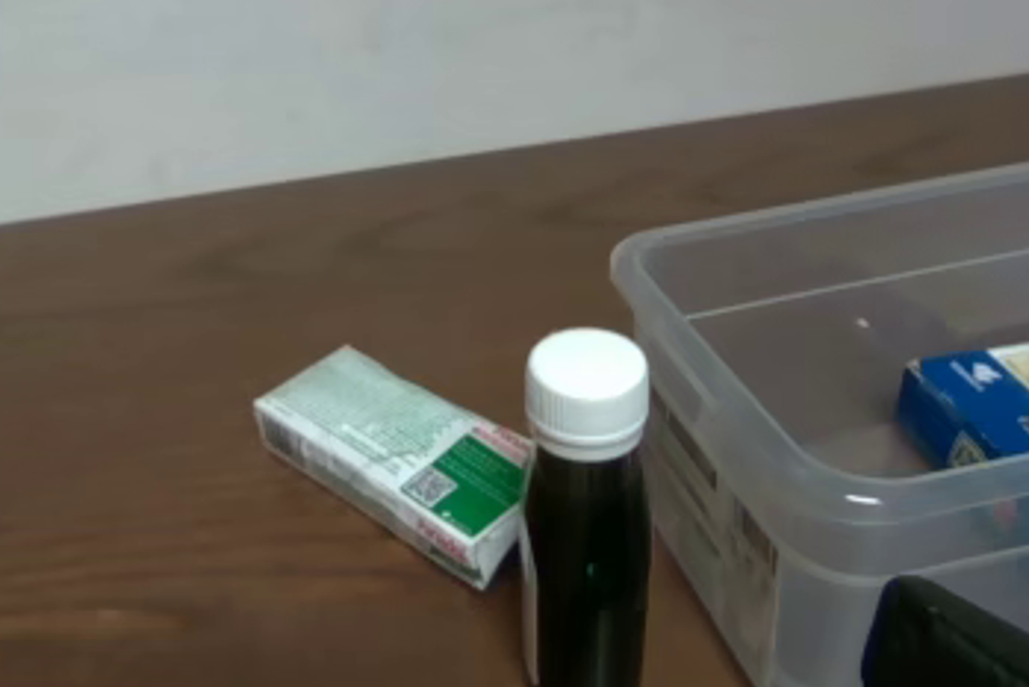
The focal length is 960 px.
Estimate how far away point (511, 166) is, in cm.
61.5
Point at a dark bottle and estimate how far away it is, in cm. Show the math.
Position in the image: (588, 375)
Edges: (523, 526), (650, 526)
Span in pixels = 650 - 523 = 127 px
True span ≈ 3.2 cm
Depth = focal length * true span / span in pixels = 960 * 3.2 / 127 = 24.2 cm
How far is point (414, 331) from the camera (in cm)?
45.7
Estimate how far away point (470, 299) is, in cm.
47.9
